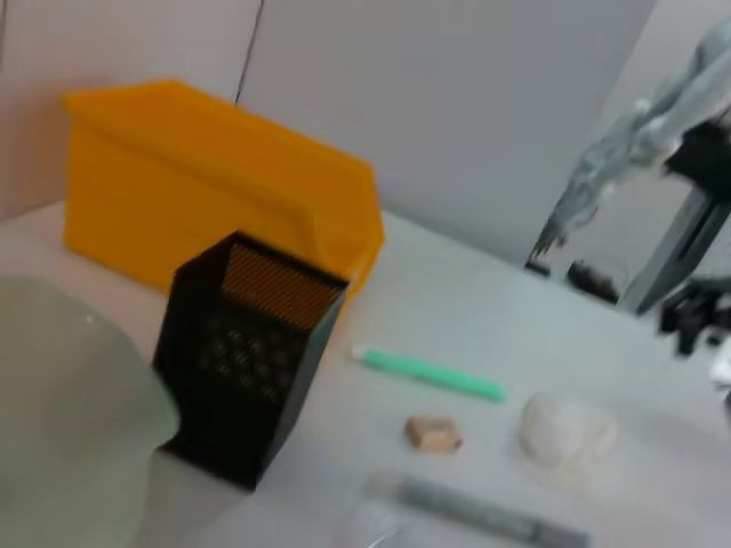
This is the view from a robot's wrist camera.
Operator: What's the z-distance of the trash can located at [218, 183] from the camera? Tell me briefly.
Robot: 0.455 m from the camera.
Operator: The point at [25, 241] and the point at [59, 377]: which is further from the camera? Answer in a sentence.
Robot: The point at [25, 241] is the more distant one.
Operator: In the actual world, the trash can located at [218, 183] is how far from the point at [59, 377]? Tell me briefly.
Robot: About 0.159 m.
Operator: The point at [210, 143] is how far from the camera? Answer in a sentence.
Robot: It's about 0.580 m away.
